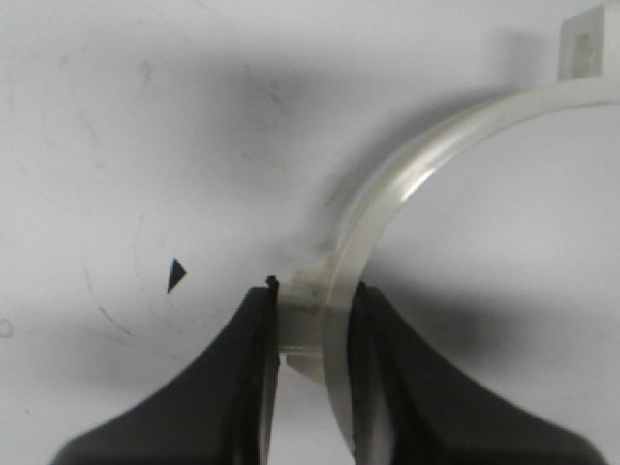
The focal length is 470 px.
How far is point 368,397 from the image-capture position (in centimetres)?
9.6

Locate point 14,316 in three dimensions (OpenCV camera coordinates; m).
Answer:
(-0.085, 0.030, 0.137)

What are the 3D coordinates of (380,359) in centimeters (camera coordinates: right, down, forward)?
(1.3, 2.8, 8.9)

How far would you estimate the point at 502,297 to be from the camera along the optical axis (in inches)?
5.90

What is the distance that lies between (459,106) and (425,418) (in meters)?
0.10

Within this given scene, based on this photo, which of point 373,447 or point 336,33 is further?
point 336,33

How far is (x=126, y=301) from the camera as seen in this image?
139 mm

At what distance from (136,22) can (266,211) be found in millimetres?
62

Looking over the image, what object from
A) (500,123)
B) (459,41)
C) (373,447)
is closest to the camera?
(373,447)

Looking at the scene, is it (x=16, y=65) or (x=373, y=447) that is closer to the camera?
(x=373, y=447)

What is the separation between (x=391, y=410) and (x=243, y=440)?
0.02m

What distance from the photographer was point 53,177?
0.13 m

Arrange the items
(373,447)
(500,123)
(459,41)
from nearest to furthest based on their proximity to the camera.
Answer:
(373,447) → (500,123) → (459,41)

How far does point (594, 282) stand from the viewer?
15.2 centimetres

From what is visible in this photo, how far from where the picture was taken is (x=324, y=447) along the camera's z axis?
0.15 metres

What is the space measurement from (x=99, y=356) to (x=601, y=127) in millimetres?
164

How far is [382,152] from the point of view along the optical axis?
13.9 cm

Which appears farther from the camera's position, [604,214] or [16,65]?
[604,214]

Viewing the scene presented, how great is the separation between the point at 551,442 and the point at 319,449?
0.11 metres

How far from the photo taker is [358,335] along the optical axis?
110 millimetres

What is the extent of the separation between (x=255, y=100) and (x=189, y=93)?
18 mm

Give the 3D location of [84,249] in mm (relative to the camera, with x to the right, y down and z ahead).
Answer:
(-64, 11, 136)

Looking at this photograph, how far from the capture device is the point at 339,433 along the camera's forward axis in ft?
0.50
